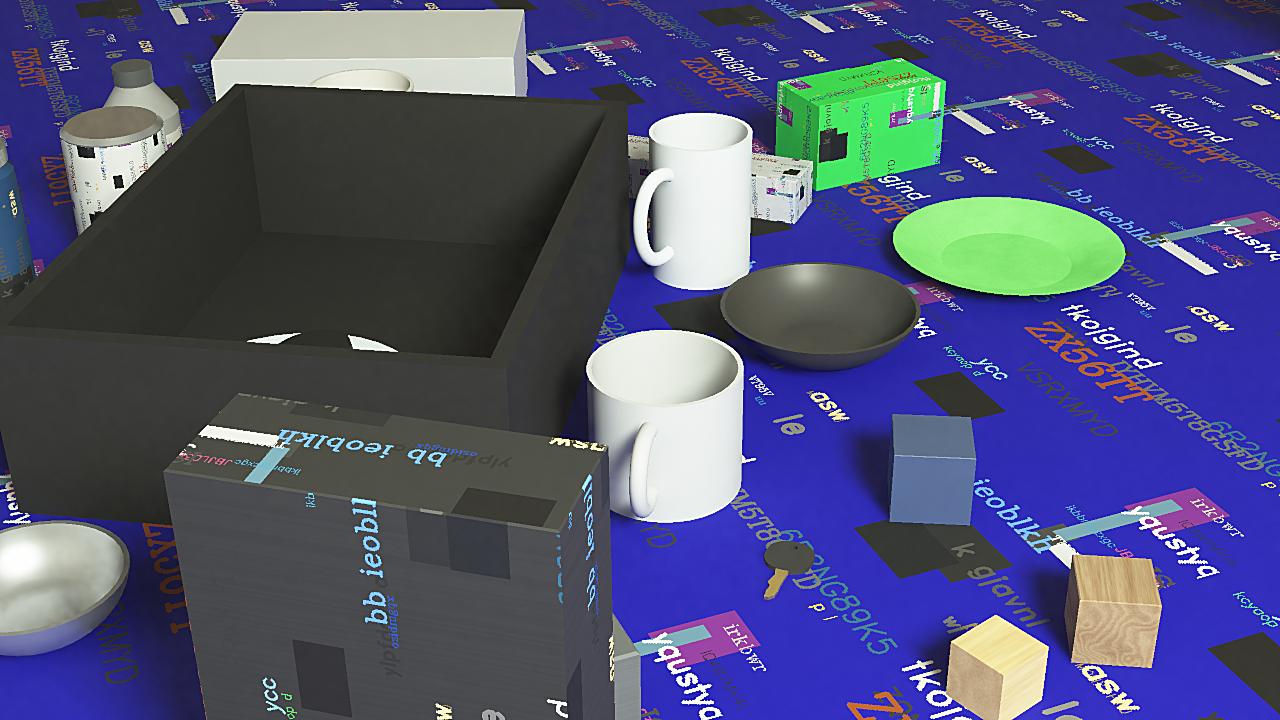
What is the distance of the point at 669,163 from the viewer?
1.218 m

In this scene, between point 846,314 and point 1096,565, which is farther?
point 846,314

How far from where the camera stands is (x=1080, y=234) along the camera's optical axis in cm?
130.5

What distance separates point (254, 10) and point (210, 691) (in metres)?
1.272

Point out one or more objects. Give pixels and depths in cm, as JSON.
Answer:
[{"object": "bowl", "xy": [820, 314], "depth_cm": 121.1}]

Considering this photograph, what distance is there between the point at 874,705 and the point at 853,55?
38.04 inches

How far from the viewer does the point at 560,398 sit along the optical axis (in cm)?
107.6

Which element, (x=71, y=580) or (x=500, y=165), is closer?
(x=71, y=580)

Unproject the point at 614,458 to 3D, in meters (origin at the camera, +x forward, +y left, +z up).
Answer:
(0.992, 0.015, -0.057)

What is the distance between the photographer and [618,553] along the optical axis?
97.4cm

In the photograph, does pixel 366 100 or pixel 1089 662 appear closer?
pixel 1089 662

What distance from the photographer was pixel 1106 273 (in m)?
1.236

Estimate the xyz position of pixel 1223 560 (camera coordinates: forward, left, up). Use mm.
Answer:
(962, -325, -112)

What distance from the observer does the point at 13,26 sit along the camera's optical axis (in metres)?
1.807

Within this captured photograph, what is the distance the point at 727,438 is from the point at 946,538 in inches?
5.39

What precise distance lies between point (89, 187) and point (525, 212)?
317 mm

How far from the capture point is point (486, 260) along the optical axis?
1.299 meters

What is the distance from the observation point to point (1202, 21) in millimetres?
1776
